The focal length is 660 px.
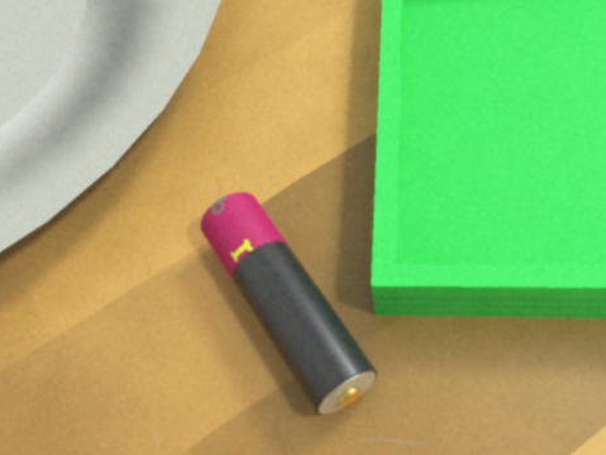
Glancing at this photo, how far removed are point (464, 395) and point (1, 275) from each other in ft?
0.36

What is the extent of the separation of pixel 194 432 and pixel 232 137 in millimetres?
75

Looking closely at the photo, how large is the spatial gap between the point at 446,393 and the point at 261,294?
1.66 inches

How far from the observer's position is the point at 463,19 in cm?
17.7

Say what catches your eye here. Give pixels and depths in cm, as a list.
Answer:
- tray (562,135): 15.3 cm
- battery (288,303): 12.9 cm

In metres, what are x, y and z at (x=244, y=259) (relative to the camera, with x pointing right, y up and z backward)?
(-0.012, -0.007, -0.137)

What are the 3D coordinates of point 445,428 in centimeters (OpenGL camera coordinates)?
(2.8, -3.9, -12.6)

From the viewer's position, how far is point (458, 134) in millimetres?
158

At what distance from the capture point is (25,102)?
183 mm

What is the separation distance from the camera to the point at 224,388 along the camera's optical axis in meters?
0.14

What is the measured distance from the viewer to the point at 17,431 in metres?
0.14

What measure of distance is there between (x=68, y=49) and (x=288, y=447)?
5.05 inches

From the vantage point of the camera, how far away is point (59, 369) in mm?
145

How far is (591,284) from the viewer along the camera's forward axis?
121mm

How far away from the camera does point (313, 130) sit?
169 mm
